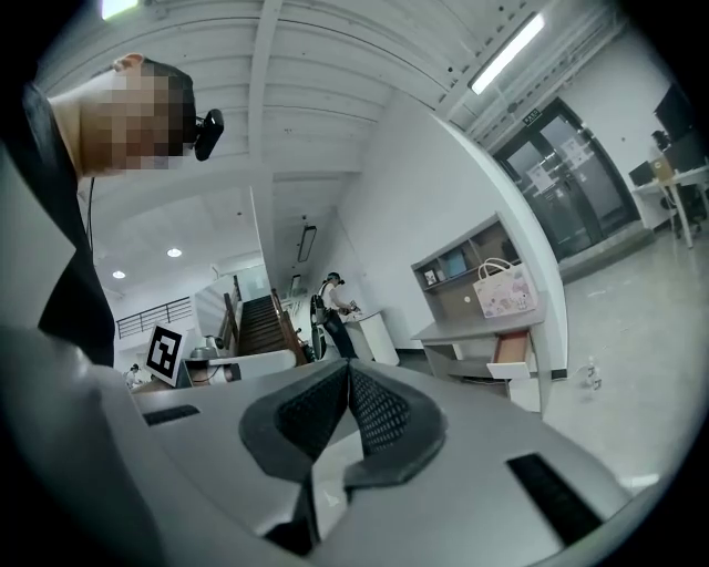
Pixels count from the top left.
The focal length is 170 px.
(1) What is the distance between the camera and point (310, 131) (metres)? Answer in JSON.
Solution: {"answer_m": 1.369}
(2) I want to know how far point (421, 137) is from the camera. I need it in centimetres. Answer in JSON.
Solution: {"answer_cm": 115.7}
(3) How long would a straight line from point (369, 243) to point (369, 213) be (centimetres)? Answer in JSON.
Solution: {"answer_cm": 39.9}
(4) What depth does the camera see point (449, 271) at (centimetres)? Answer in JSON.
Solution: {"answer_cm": 128.0}
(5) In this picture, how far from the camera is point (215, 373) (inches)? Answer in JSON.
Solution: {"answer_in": 5.4}
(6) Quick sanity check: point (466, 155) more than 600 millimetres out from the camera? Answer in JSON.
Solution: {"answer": true}
